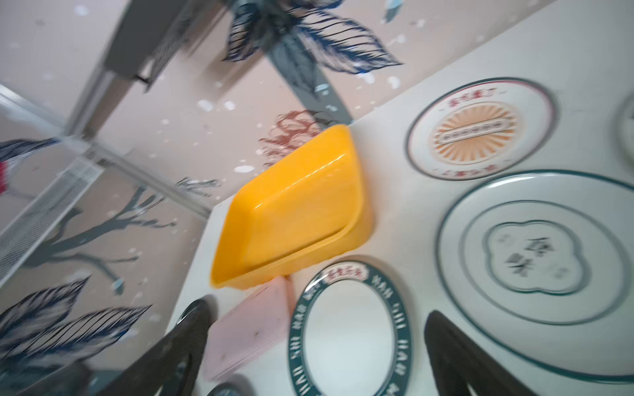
The horizontal and vertical correction to target the pink box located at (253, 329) is 10 cm to the left and 26 cm down.
The fingertips would come level with the pink box after a forward move of 17 cm.
